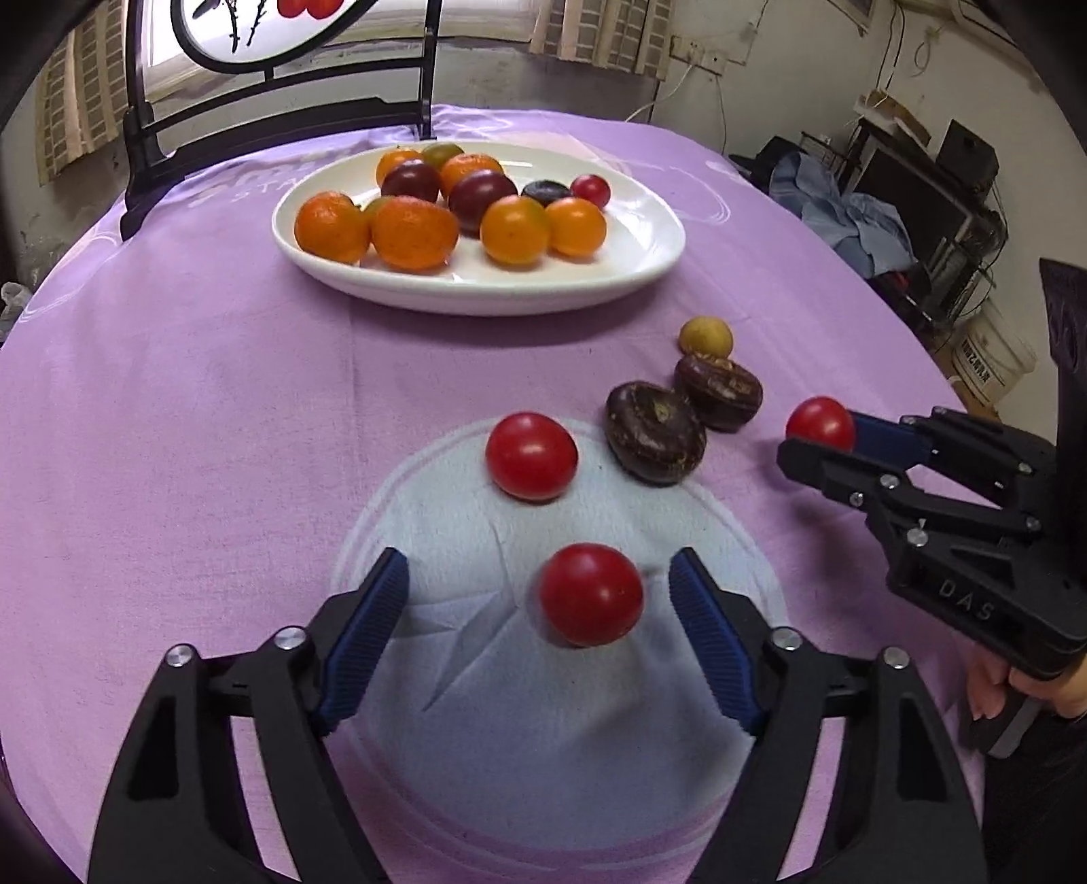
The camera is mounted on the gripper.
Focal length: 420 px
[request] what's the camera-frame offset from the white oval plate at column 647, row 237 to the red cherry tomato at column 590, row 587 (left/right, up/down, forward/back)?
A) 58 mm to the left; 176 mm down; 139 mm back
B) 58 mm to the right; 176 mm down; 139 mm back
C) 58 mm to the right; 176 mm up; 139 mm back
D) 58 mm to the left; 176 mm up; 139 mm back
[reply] A
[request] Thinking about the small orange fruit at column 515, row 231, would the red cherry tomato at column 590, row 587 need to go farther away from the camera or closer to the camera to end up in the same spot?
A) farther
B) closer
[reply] A
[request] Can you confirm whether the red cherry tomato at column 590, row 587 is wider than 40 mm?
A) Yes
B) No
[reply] B
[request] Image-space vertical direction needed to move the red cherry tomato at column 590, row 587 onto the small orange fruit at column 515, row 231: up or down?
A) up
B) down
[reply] A
